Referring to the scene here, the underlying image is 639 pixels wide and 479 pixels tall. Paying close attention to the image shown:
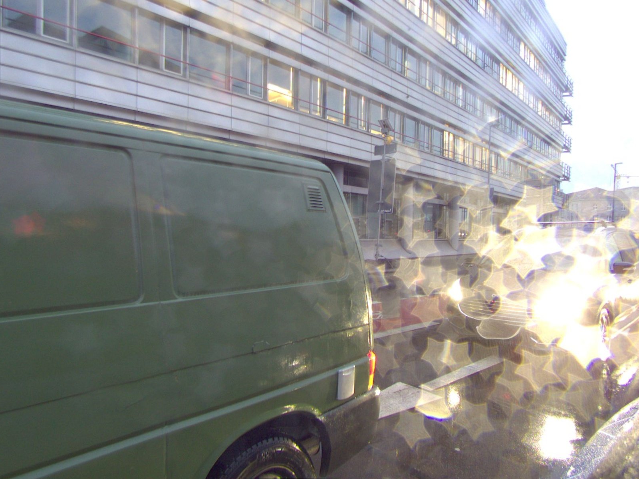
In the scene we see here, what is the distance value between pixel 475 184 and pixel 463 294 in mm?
23127

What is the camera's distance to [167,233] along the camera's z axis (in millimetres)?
1383

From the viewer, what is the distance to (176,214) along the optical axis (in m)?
1.45

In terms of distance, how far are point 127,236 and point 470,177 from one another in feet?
87.7

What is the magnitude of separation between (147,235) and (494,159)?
31.1 meters

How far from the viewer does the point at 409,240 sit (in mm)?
21629

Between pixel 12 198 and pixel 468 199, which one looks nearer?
pixel 12 198

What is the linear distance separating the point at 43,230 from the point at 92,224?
0.13 meters

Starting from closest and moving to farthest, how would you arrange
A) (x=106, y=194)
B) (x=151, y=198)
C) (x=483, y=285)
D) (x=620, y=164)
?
(x=106, y=194)
(x=151, y=198)
(x=483, y=285)
(x=620, y=164)

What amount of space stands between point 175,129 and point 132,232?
0.54 metres

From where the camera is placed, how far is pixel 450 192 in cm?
2671

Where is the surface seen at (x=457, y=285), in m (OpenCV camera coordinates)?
(1.97, 0.64, 5.87)

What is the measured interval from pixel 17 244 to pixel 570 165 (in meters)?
56.4

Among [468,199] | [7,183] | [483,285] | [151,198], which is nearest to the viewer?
[7,183]

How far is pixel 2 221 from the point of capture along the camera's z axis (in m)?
0.96

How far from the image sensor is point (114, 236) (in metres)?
1.29

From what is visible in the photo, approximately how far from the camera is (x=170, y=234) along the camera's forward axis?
1.40 meters

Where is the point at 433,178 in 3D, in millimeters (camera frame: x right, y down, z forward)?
(6285, -3270, 22500)

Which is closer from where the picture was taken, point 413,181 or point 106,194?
point 106,194

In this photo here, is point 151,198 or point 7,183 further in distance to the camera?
point 151,198

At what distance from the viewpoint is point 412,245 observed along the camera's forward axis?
2171 cm

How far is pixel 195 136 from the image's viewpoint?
1569 millimetres

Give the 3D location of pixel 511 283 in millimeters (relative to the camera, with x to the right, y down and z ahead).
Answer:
(2423, 533, 5224)
